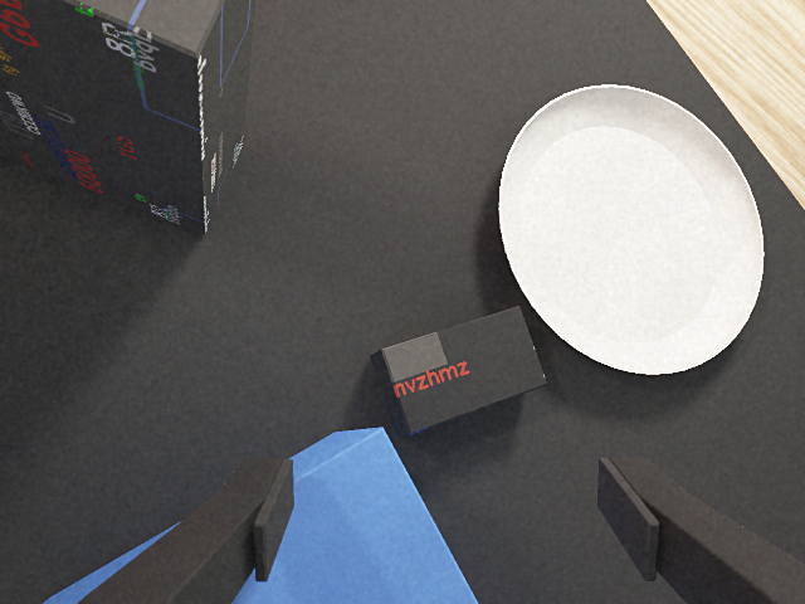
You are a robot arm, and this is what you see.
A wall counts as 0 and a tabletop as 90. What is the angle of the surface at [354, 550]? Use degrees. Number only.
90

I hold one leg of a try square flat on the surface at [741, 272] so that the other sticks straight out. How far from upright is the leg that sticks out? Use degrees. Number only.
37

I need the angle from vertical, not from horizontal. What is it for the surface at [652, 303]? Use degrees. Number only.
90

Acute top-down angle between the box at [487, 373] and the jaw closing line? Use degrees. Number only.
19

